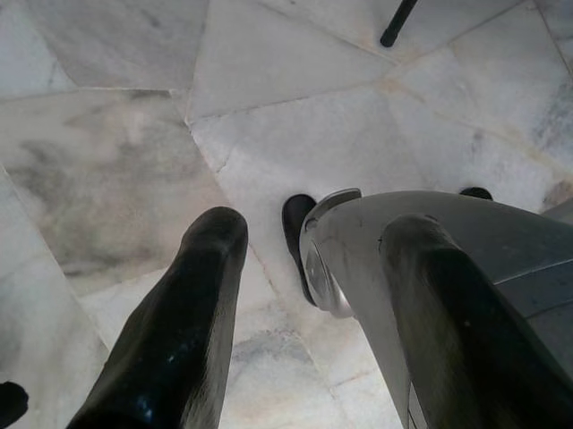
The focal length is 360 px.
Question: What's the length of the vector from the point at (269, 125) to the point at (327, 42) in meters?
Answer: 0.164

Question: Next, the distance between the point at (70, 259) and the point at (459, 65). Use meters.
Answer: 0.718

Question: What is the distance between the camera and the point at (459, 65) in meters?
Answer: 0.584

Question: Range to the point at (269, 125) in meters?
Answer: 0.583

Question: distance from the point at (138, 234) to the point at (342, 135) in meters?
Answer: 0.372

